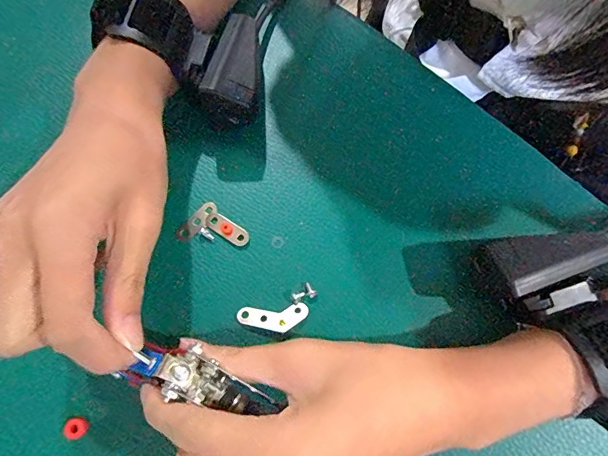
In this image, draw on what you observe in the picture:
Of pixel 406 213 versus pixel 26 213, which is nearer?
pixel 26 213

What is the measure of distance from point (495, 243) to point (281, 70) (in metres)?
0.18

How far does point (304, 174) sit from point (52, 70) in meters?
0.91

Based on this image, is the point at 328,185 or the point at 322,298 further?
the point at 328,185

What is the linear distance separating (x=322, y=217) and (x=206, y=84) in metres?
0.10

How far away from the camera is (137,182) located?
0.20 m

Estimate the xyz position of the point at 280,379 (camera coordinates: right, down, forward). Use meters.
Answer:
(-0.010, 0.064, 0.181)

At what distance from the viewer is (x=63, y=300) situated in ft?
0.52

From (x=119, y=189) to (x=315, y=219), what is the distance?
11.9 cm

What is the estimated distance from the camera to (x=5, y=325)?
0.544ft

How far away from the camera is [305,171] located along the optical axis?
0.28m

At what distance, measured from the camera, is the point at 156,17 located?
23.4 centimetres

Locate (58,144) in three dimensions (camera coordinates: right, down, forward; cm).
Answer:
(-11.9, -4.0, 20.9)

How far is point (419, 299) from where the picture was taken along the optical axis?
24.6 cm

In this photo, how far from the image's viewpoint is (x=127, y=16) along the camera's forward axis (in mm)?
221

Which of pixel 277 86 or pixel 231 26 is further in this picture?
pixel 277 86

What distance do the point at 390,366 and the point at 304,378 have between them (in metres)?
0.04

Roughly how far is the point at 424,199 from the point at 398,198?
0.02 m

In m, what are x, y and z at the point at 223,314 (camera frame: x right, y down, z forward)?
(-0.046, 0.049, 0.245)

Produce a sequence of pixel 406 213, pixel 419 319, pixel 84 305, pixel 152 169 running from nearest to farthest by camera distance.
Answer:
pixel 84 305, pixel 152 169, pixel 419 319, pixel 406 213

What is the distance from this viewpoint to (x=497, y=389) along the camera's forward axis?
184 mm

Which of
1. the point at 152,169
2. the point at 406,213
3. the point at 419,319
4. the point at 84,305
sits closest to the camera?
the point at 84,305

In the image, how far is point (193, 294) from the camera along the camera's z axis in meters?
0.25
